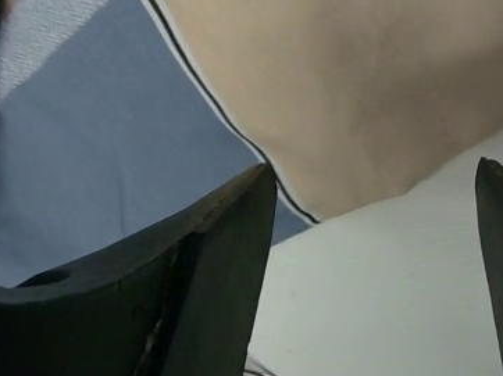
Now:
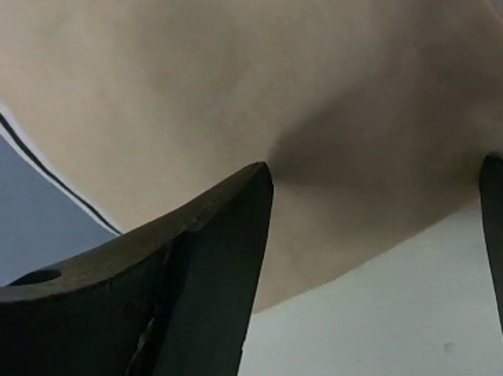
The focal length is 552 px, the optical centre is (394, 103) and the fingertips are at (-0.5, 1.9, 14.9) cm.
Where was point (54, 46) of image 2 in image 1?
out of view
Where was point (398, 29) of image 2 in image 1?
out of view
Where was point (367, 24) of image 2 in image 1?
out of view
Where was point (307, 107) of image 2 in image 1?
[410, 19]
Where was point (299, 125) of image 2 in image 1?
[401, 34]
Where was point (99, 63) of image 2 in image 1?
out of view
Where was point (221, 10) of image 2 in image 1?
out of view
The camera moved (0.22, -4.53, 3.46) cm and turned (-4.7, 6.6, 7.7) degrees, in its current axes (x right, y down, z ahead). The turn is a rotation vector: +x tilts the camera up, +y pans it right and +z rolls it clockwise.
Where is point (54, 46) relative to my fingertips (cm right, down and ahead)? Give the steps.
In image 1: out of view, so can't triangulate
Estimated depth ≈ 15.5 cm
Right of the camera ≈ -9.7 cm
Down from the camera ≈ -1.6 cm
Offset = (right, down, depth) - fingertips = (-9.7, -1.6, 15.5) - (-0.5, 1.9, 14.9) = (-9.2, -3.5, 0.6) cm
Between the fingers? no
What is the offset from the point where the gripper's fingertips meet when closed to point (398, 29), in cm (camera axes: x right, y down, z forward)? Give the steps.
In image 1: out of view, so can't triangulate
Estimated depth ≈ 13.7 cm
Right of the camera = (x - centre x) · depth / focal length = (398 - 394) · 13.7 / 552 = 0.1 cm
Down from the camera = (y - centre y) · depth / focal length = (29 - 103) · 13.7 / 552 = -1.8 cm
Offset = (right, down, depth) - fingertips = (0.1, -1.8, 13.7) - (-0.5, 1.9, 14.9) = (0.6, -3.7, -1.2) cm
Between the fingers? no
